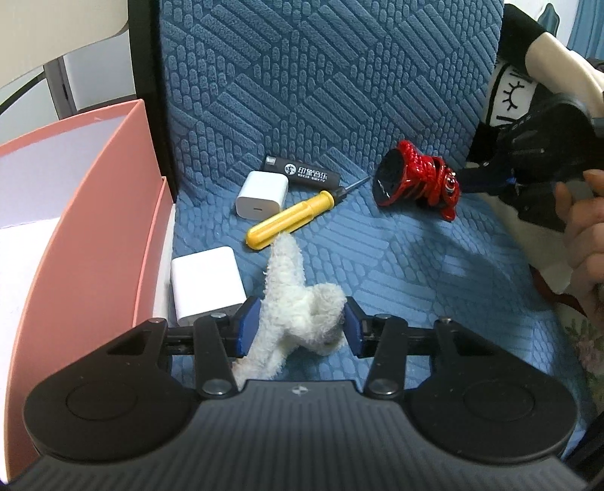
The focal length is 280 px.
Let me know the depth of the spot at (179, 109). Use metres. Leave out the unit. 0.225
Relative to the camera, is the spot at (313, 321) nearer than the spot at (407, 114)? Return a boolean. true
I'm wondering how far the spot at (239, 123) is from the spot at (407, 114). Use metres. Leave out the unit. 0.184
